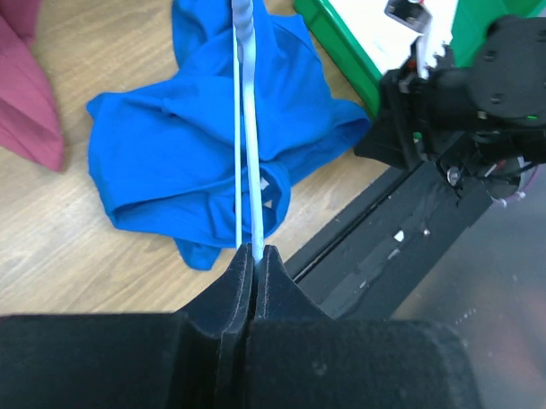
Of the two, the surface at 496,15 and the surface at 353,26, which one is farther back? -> The surface at 496,15.
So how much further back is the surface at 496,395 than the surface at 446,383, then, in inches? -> Around 19.4 inches.
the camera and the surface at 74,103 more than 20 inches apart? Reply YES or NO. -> NO.
